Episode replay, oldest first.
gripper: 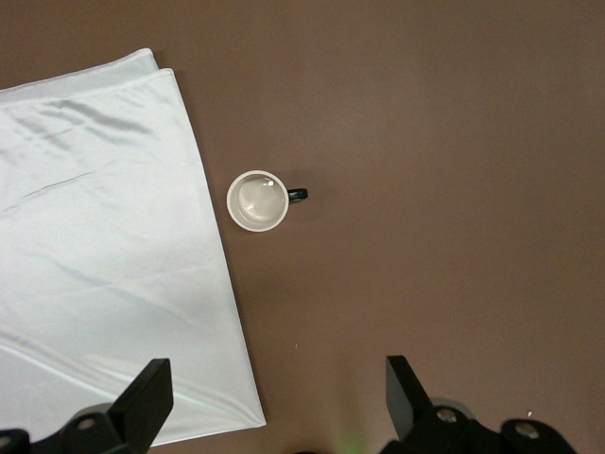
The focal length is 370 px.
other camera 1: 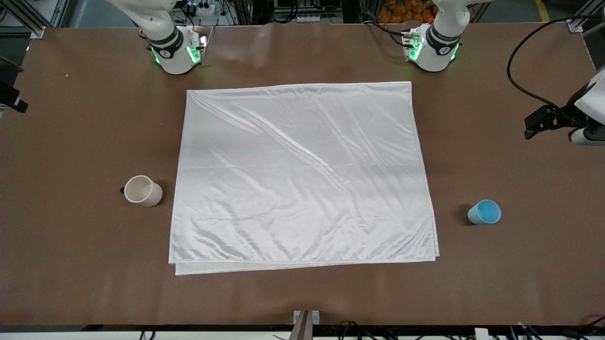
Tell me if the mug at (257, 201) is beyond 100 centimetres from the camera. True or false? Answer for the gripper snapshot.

False.

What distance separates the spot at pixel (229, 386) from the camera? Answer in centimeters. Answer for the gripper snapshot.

70.5 centimetres.

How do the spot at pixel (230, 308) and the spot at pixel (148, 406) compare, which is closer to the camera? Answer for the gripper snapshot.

The spot at pixel (148, 406).

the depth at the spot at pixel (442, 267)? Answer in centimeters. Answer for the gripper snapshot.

68.0 centimetres.

